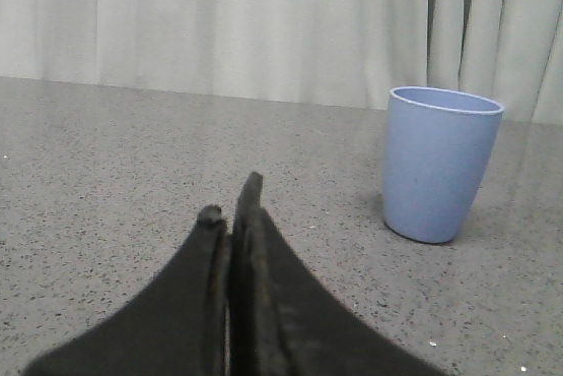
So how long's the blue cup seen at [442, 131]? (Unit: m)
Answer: 0.12 m
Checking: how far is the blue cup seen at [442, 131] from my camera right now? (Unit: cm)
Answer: 34 cm
